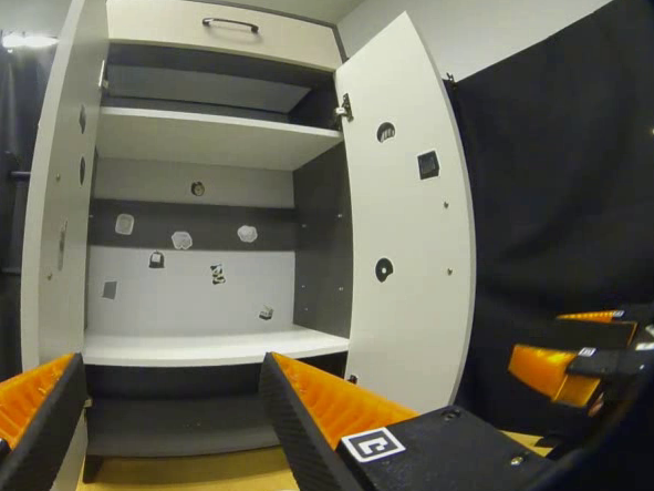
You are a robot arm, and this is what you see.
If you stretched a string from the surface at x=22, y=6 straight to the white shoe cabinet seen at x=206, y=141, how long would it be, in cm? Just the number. 160.9
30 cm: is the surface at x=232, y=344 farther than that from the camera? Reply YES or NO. YES
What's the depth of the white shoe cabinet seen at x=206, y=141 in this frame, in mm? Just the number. 637
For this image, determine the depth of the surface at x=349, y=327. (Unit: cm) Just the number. 64.1
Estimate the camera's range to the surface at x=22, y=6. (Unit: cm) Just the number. 85.5
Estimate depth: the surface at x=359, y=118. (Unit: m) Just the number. 0.621
